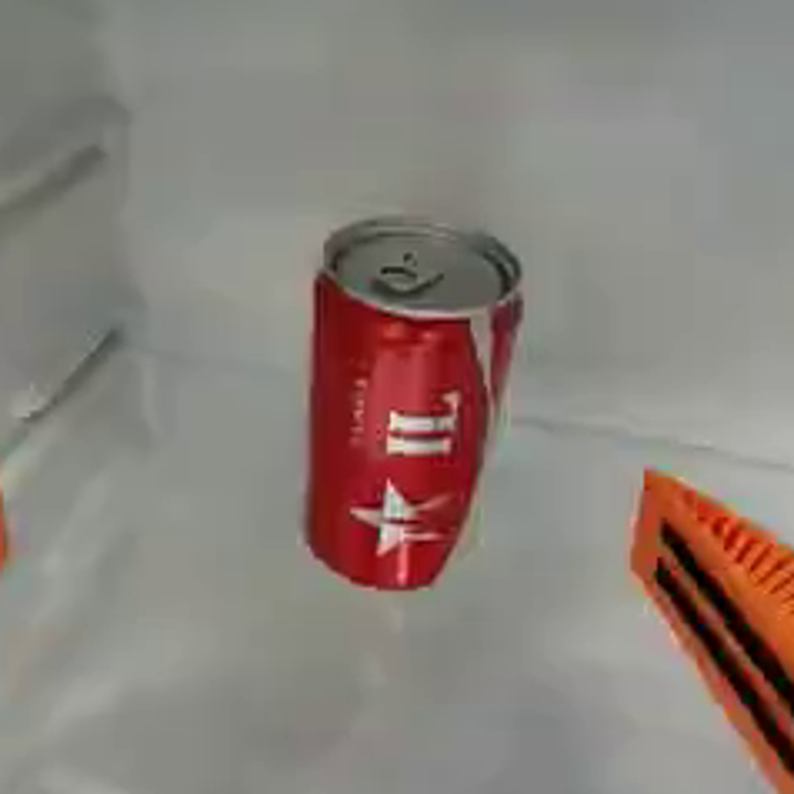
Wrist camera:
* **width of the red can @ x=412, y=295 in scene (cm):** 5.1
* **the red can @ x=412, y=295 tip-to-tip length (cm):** 10.9
